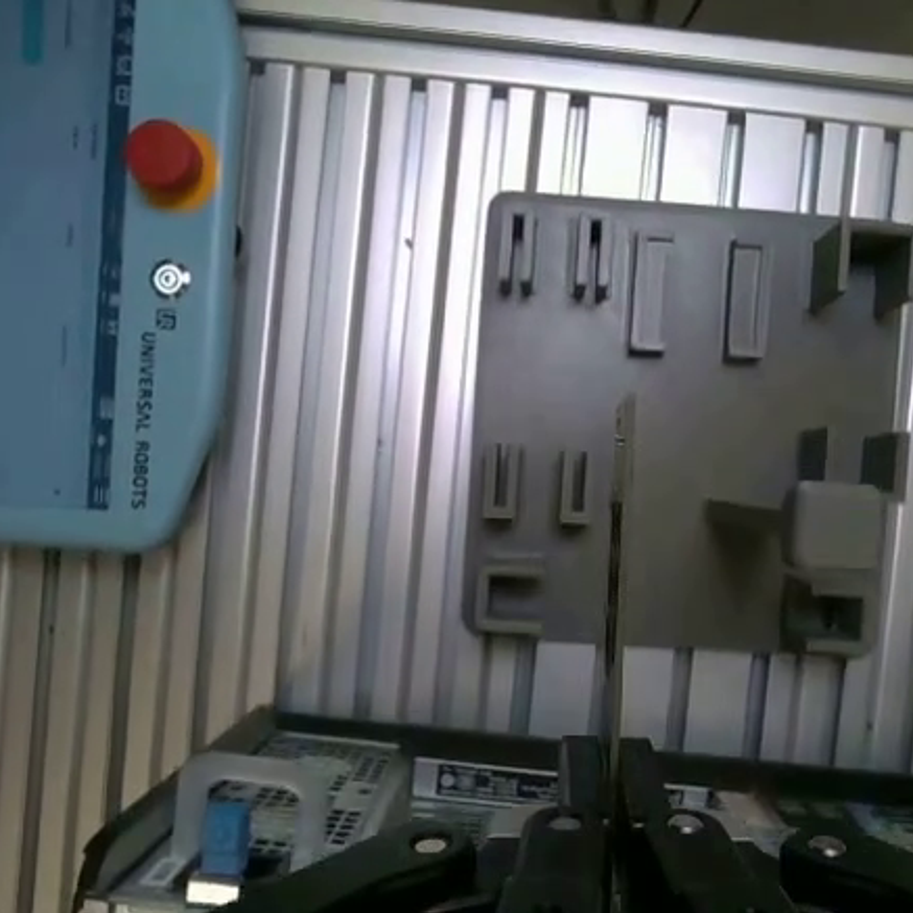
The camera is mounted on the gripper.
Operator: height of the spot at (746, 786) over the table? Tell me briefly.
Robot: Relative to the table, the height of the spot at (746, 786) is 0.017m.
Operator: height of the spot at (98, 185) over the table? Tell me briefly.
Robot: The spot at (98, 185) is 0.038m above the table.
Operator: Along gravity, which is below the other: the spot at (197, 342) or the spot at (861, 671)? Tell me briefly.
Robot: The one that's lower is the spot at (861, 671).
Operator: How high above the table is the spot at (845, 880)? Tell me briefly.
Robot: The spot at (845, 880) is 0.315m above the table.
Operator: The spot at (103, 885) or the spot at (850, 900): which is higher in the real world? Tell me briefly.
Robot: The one that's higher is the spot at (850, 900).
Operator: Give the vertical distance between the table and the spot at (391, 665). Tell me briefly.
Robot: Relative to the table, the height of the spot at (391, 665) is 0.000m.
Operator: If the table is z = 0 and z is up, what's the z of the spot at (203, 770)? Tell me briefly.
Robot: Relative to the table, the height of the spot at (203, 770) is 0.139m.
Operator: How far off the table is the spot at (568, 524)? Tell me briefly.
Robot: The spot at (568, 524) is 0.019m above the table.
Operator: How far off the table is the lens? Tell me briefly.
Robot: The camera is 0.410m above the table.
